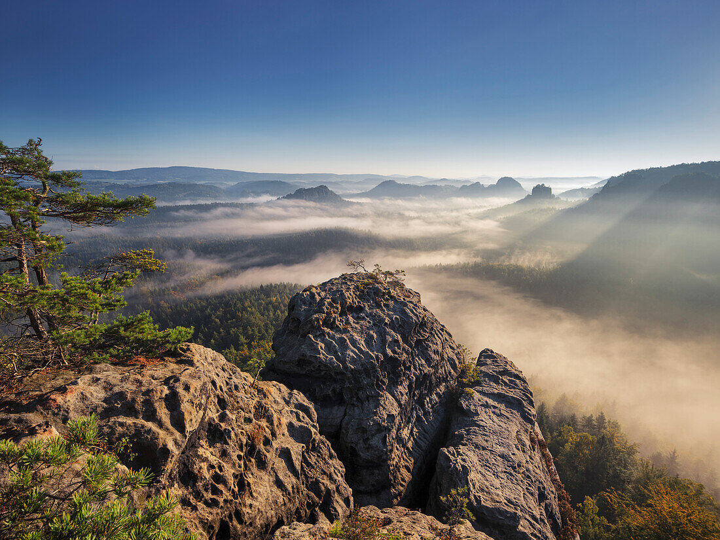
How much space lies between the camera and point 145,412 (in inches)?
395

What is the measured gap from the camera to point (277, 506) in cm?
1247

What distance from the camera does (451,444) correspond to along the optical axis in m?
23.4

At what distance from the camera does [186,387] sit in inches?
458

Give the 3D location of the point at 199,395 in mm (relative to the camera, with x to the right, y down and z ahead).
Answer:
(-7069, 5528, 11977)

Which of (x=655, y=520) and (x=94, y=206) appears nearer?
(x=94, y=206)

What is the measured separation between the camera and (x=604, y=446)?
5253 centimetres

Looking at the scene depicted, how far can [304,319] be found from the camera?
73.6 ft

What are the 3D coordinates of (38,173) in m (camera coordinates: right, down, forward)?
(-14.42, -4.32, 12.23)

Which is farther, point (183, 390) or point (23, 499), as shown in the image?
point (183, 390)

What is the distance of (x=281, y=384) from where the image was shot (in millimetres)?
19188

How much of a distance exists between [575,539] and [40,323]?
4140 centimetres

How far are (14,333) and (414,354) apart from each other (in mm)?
25460

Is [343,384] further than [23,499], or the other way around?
[343,384]

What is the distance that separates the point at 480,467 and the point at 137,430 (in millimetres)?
23131

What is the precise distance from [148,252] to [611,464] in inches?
2979

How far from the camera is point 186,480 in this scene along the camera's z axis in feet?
32.8

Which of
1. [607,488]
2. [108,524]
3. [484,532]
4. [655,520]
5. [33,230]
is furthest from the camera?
[607,488]

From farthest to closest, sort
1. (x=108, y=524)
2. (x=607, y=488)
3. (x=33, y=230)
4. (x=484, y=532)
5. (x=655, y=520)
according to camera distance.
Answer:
(x=607, y=488) > (x=655, y=520) > (x=484, y=532) > (x=33, y=230) > (x=108, y=524)

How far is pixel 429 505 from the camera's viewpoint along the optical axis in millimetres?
20641

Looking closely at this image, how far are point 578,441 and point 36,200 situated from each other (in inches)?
3390

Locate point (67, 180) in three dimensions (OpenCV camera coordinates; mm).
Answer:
(-14013, -4268, 13055)

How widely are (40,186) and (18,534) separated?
14430mm
